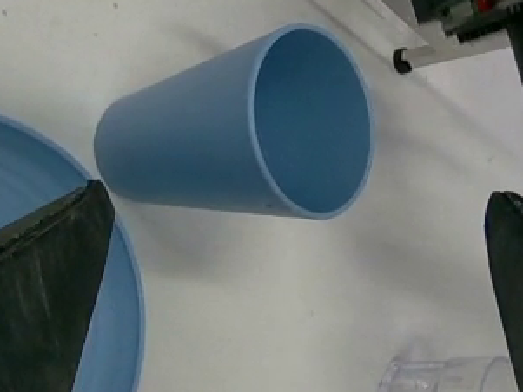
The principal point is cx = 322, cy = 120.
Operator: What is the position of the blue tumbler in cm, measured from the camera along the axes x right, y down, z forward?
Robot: -1.3, -1.5, 35.2
